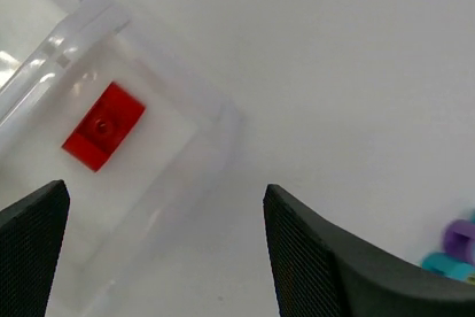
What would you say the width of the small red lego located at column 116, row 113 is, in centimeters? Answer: Around 3.1 centimeters across.
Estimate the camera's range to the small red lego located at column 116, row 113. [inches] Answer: Close to 12.7 inches.
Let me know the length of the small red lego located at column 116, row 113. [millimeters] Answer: Estimated 59 millimeters.
